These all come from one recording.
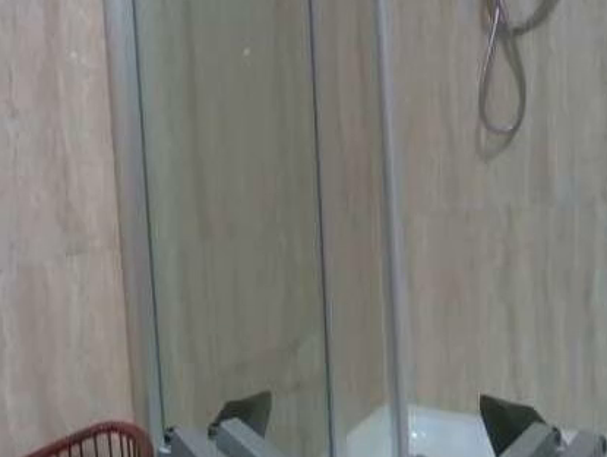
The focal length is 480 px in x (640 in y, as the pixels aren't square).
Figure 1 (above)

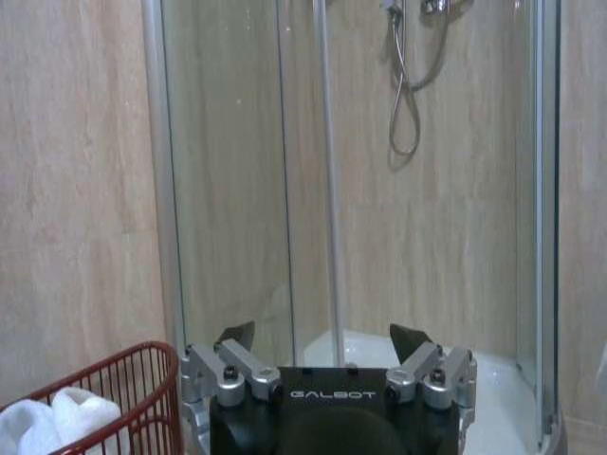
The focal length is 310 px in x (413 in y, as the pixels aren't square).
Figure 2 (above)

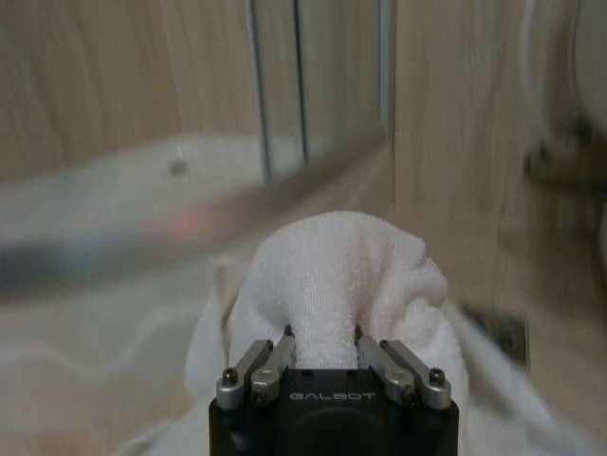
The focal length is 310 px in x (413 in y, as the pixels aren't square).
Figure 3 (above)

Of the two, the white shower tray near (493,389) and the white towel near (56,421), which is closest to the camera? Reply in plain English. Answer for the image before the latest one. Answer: That would be the white towel.
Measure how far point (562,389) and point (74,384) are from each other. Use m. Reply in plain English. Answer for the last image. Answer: Approximately 0.65m.
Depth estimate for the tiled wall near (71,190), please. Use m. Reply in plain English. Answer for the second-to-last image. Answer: Close to 0.63m.
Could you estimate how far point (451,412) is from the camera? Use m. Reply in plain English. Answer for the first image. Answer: I'd say 1.34m.
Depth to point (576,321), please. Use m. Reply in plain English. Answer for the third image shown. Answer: Its depth is about 0.49m.
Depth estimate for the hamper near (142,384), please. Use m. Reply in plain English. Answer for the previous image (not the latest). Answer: Roughly 0.72m.
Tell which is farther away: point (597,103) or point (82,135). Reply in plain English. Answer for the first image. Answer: That's point (597,103).
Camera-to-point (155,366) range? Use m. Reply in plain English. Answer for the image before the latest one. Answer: Its depth is about 0.73m.
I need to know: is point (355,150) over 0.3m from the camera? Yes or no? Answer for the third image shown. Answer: yes
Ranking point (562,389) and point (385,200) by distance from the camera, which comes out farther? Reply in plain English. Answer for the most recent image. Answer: The more distant is point (385,200).
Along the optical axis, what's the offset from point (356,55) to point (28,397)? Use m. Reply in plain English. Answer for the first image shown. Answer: -0.70m.
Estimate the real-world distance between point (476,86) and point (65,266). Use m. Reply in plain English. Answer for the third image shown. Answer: roughly 0.81m
